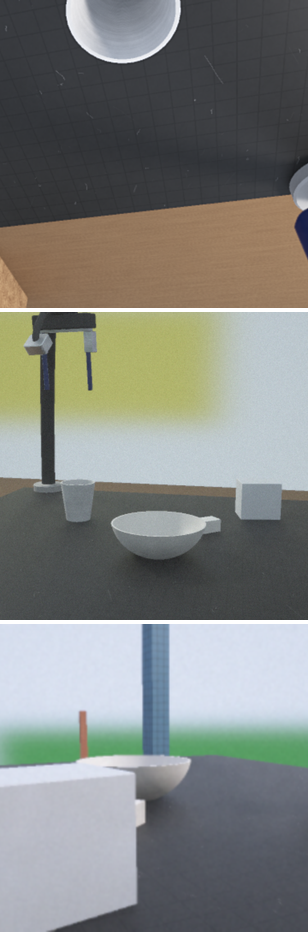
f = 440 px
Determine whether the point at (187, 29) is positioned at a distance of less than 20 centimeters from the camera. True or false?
false
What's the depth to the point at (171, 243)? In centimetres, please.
198.3
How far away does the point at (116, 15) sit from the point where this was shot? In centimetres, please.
36.4
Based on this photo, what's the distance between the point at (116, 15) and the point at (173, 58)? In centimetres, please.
9.1
